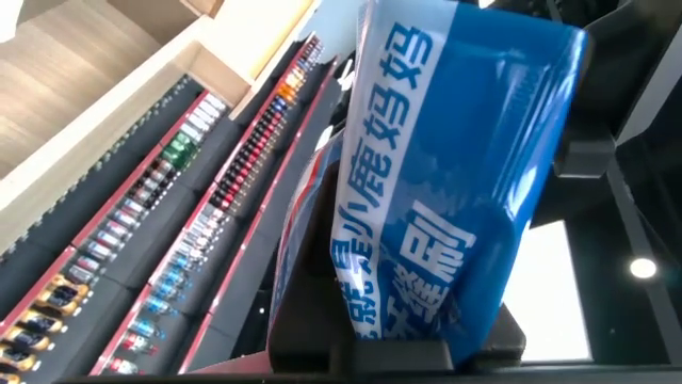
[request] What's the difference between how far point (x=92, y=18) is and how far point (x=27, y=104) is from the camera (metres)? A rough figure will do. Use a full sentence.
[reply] In this image, point (x=92, y=18) is behind point (x=27, y=104) by roughly 0.15 metres.
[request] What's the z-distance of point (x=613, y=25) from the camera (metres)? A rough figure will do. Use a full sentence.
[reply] From the viewpoint of this photo, point (x=613, y=25) is 0.18 metres away.
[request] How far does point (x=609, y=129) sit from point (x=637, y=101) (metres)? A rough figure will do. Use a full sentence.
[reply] The estimated distance from point (x=609, y=129) to point (x=637, y=101) is 0.02 metres.
